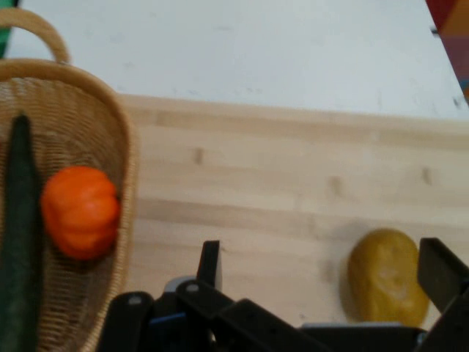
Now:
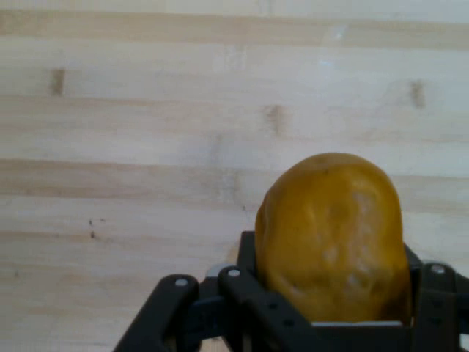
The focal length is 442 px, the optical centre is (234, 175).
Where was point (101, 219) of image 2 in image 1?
[227, 240]
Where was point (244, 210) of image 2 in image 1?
[317, 239]
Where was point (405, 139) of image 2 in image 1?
[419, 202]
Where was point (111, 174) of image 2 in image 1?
[233, 212]
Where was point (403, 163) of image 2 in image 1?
[418, 217]
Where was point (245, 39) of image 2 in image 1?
[314, 136]
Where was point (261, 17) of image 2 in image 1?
[324, 123]
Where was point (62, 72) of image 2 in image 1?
[201, 150]
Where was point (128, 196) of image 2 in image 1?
[244, 226]
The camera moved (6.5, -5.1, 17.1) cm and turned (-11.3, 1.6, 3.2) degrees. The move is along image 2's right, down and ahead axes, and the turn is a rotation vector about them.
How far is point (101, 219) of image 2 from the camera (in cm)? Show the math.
Same point in image 1: (227, 240)
Lens distortion: small
With the camera's turn undone = (227, 240) rotated by (11.3, -1.6, -3.2) degrees = (216, 153)
Disparity in x = 216 - 101 = 115 px
Pixels from centre = 216 - 234 = -18 px
Depth = (focal length × move right - pixels from centre × move ahead) / disparity = (442 × 6.5 - (-18) × 17.1) / 115 = (2873 - (-307.8)) / 115 = 3180.8 / 115 = 27.7 cm
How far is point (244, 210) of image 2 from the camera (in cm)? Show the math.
Same point in image 1: (317, 239)
Lens distortion: small
With the camera's turn undone = (317, 239) rotated by (11.3, -1.6, -3.2) degrees = (305, 147)
Disparity in y = 147 - 210 = -63 px
Pixels from centre = 147 - 175 = -28 px
Depth = (focal length × move down - pixels from centre × move ahead) / disparity = (442 × (-5.1) - (-28) × 17.1) / (-63) = (-2254.2 - (-478.8)) / (-63) = -1775.4 / (-63) = 28.2 cm
